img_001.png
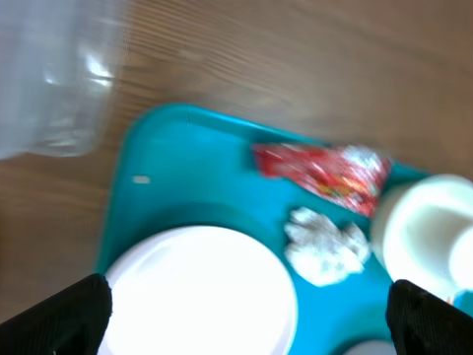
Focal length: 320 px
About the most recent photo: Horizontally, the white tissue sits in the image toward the right.
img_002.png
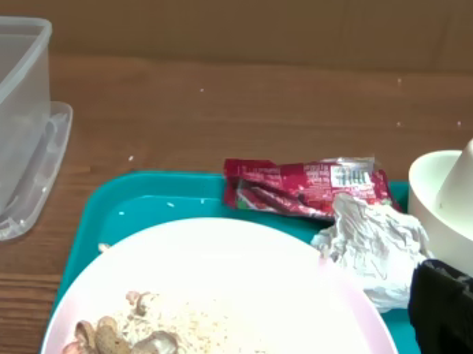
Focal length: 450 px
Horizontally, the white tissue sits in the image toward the right.
